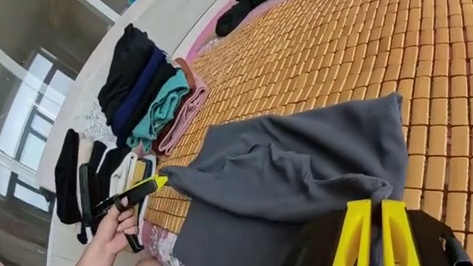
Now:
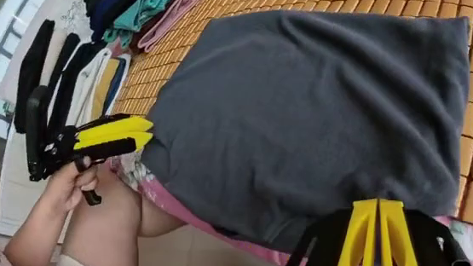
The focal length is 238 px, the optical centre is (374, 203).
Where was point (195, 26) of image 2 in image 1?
[201, 133]
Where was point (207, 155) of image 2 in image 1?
[218, 256]
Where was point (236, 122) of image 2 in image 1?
[234, 228]
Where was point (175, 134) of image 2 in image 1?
[195, 236]
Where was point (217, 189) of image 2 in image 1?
out of view
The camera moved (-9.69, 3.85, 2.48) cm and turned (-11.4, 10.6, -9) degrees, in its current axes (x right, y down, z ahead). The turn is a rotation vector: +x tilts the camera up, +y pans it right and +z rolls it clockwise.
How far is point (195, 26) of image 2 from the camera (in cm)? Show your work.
Match in image 1: (201, 133)
Lens distortion: too large to triangulate
Estimated depth ~ 33.2 cm
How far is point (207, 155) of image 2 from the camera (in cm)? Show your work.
Match in image 1: (218, 256)
Lens distortion: too large to triangulate
Estimated depth ~ 25.5 cm
